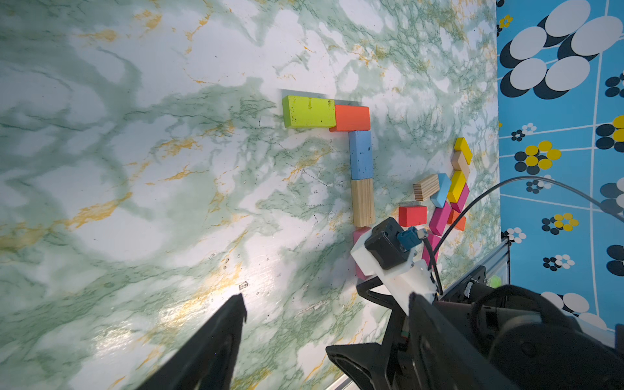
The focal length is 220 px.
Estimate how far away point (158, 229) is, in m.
0.175
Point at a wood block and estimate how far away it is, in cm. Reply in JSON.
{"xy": [308, 112], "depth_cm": 23.8}
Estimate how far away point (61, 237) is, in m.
0.146
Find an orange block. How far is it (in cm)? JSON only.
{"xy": [352, 115], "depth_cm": 27.7}
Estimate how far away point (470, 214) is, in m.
0.530
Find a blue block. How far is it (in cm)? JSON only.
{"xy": [360, 145], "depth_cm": 28.7}
